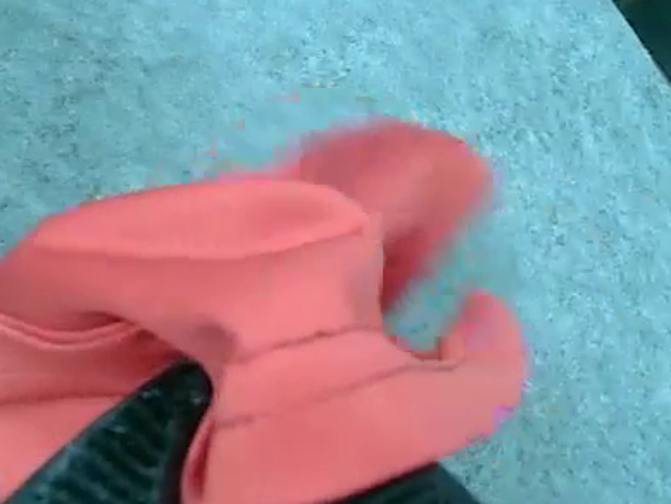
The distance from the camera to point [523, 235] is 14 in.
The distance between the lens and point [397, 33] is 14 in.
Point [304, 107] and point [523, 235] are 5 in apart.
The camera sees point [192, 176] at a depth of 13 in.
From the lens, point [509, 94] is about 15 in away.
